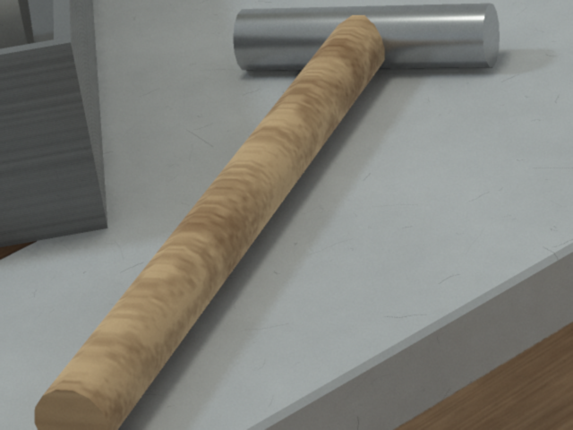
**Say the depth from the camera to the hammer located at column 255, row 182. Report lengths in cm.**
Roughly 78.2 cm.

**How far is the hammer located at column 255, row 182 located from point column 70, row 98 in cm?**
Roughly 7.6 cm.

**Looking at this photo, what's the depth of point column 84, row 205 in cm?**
Roughly 81.4 cm.

